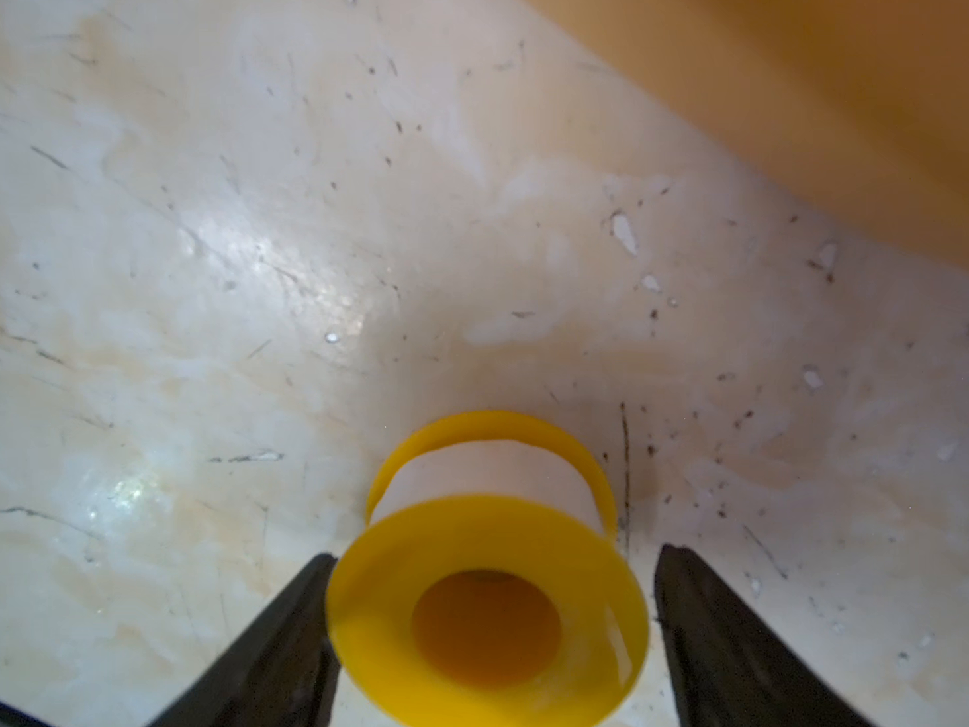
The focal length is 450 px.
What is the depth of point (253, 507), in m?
0.103
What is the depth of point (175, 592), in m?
0.111
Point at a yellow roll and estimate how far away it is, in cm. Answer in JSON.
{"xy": [506, 666], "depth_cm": 8.4}
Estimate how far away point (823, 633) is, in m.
0.113
